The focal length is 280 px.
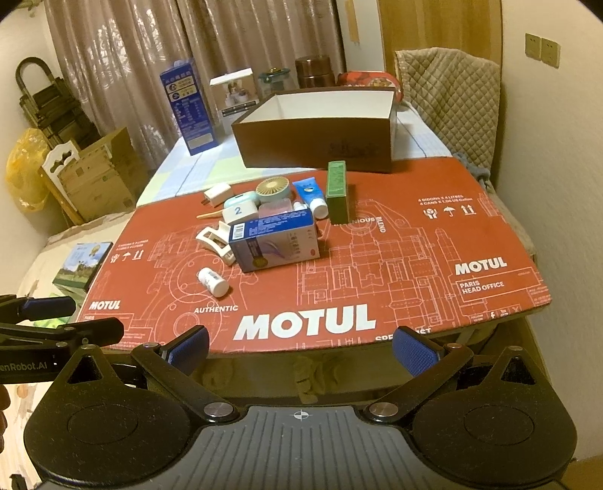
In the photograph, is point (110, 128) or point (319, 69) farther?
point (110, 128)

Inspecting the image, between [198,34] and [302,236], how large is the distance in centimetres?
159.4

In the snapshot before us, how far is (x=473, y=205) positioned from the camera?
1.398 feet

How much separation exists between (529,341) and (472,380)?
1103 mm

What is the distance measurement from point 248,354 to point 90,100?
2203 millimetres

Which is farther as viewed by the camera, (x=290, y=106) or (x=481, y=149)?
(x=481, y=149)

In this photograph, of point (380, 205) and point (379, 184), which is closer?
point (380, 205)

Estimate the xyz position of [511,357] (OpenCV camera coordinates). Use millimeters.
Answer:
(66, 30, 66)

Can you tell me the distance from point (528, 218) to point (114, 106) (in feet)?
8.05

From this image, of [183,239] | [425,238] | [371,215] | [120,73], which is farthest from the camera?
[120,73]

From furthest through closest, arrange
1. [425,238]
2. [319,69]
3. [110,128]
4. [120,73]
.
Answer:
[110,128], [120,73], [319,69], [425,238]

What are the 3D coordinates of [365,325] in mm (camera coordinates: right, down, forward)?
(78, 77, 324)

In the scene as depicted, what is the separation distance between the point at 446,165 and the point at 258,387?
2.325 feet

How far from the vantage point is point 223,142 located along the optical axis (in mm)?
787

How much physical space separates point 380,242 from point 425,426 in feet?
1.24

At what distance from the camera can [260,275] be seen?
1.337ft

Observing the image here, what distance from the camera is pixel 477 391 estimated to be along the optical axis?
0.06 meters

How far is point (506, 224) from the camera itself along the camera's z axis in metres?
0.38

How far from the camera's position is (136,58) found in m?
1.23

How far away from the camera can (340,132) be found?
49.4 centimetres

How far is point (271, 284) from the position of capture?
39.3 cm

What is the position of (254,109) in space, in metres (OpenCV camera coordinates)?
(-0.116, -0.379, 0.628)

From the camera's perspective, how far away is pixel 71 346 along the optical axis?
11.8 centimetres
